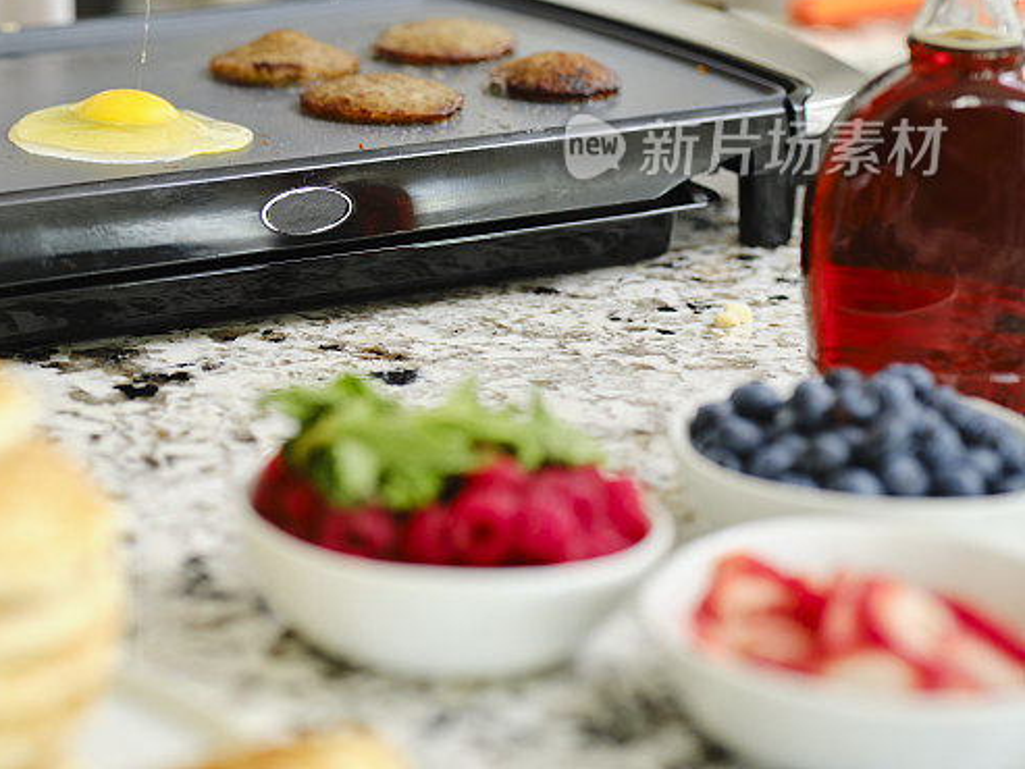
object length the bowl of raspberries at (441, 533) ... 119 millimetres
